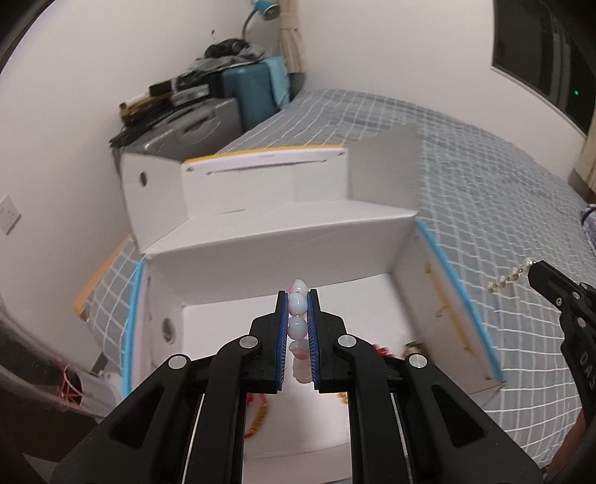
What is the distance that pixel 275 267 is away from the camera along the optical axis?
0.906ft

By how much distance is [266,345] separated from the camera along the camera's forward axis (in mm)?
79

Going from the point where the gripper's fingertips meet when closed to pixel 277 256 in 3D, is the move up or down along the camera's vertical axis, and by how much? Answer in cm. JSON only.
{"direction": "up", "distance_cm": 2.2}

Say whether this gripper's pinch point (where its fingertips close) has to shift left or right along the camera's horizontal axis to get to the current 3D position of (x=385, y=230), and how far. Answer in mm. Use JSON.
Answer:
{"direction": "right", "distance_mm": 110}

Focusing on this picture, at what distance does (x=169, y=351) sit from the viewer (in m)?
0.23

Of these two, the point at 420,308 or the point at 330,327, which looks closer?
the point at 330,327

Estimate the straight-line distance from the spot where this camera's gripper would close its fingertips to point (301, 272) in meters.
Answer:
0.16

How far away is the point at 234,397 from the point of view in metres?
0.05

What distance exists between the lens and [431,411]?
1.55 inches

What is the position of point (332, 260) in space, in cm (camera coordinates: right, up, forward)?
(4.6, -2.0, 28.9)

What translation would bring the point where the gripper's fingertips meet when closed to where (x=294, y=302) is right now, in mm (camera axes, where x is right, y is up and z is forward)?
(-1, 4, -13)

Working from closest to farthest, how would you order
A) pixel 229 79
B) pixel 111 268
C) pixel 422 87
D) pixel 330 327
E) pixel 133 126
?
pixel 330 327
pixel 111 268
pixel 133 126
pixel 229 79
pixel 422 87

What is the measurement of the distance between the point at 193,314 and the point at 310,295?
0.25 meters

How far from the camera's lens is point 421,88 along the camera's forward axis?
0.80 meters

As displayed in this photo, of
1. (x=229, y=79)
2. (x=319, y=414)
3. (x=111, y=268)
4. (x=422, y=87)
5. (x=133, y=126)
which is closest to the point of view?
(x=319, y=414)

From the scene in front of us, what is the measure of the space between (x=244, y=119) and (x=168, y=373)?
939mm

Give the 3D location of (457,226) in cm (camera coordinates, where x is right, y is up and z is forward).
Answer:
(35.9, 4.1, 41.8)

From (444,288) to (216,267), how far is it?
0.26 meters

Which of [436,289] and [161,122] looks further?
[161,122]

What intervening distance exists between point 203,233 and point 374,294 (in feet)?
0.82

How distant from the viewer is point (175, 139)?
1.791 ft

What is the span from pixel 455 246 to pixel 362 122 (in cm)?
64.7

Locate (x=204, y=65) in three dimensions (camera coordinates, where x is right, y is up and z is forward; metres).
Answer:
(-0.351, 0.683, 0.622)

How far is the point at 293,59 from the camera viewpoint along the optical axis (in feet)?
2.70

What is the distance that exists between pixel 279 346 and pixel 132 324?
0.18 metres

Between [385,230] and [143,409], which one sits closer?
[143,409]

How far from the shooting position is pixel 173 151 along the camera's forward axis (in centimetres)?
55.0
